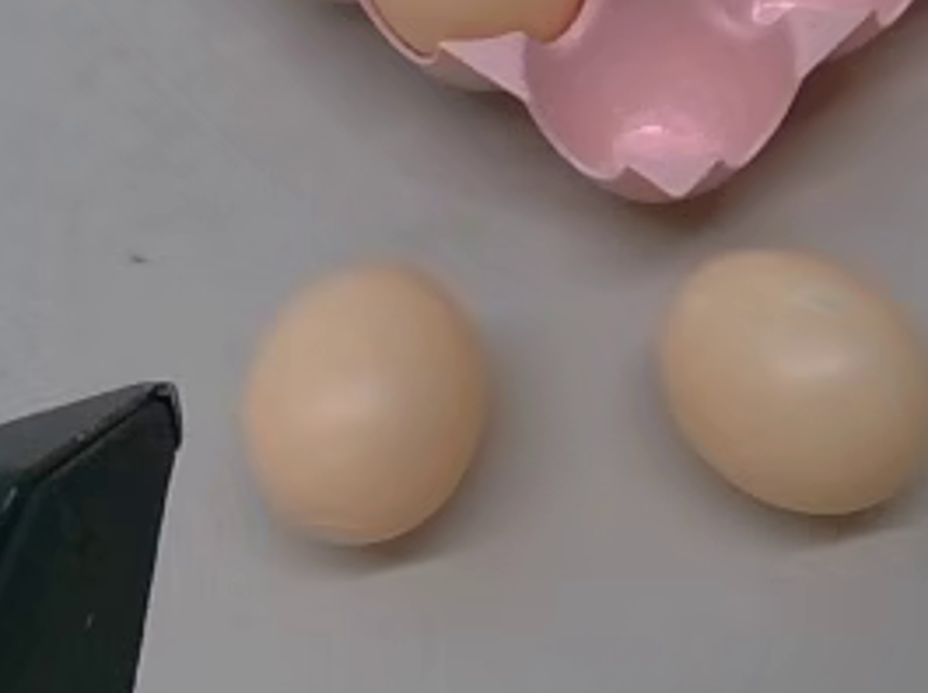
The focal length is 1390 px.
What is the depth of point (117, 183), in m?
0.275
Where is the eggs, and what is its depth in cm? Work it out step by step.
Pixel: (365, 400)
Edges: (365, 264), (365, 544)
Apparent span = 544 − 264 = 280 px
Real span ≈ 4.5 cm
Depth = focal length × real span ÷ apparent span = 1390 × 4.5 ÷ 280 = 22.3 cm
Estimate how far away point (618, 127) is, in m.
0.259
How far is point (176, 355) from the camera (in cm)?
24.9
